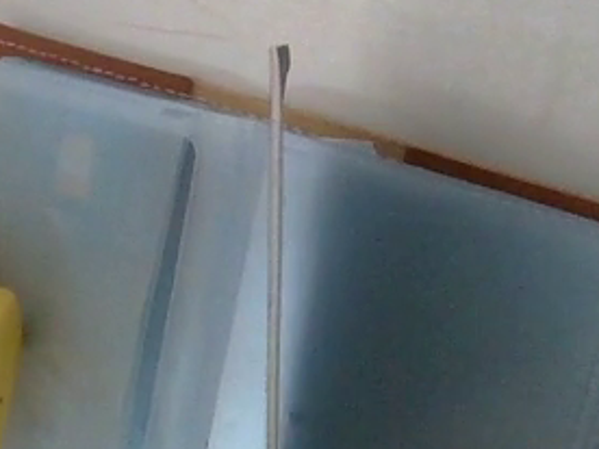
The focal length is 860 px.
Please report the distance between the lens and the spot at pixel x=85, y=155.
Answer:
About 15.4cm.
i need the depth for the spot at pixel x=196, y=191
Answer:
About 14.5cm.
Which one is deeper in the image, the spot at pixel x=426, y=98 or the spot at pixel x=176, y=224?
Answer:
The spot at pixel x=176, y=224.
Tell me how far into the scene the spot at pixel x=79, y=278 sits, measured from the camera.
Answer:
About 15.7cm.
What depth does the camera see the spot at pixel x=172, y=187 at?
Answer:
About 14.5cm.
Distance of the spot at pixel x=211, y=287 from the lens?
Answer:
About 14.4cm.
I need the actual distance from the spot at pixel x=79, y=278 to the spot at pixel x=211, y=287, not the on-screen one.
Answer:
About 2.9cm.
